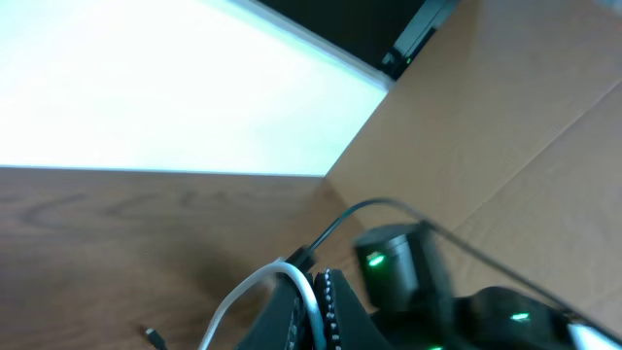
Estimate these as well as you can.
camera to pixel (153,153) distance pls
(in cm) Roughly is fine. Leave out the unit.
62
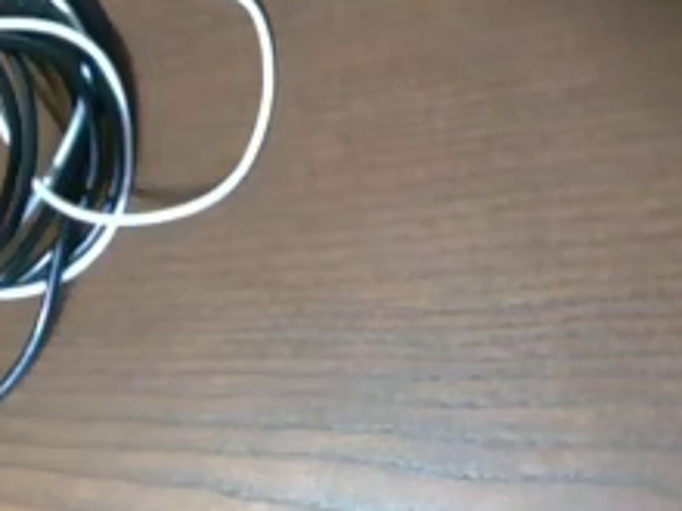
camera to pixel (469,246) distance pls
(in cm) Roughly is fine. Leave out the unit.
29
